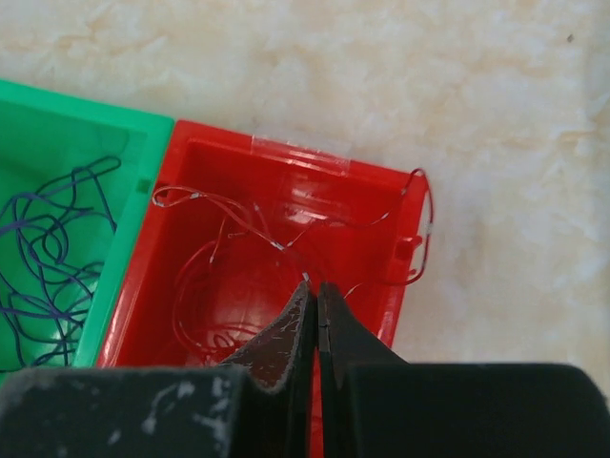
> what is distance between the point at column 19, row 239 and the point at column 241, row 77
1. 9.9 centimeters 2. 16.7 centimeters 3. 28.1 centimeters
2
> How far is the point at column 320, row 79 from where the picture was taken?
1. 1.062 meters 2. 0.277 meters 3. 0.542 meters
2
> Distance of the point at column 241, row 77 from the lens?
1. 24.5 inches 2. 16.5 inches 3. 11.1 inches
3
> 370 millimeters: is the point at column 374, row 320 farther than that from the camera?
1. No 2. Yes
1
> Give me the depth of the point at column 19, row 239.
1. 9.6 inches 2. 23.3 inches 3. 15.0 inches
1
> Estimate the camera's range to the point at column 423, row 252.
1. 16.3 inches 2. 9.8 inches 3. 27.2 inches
2
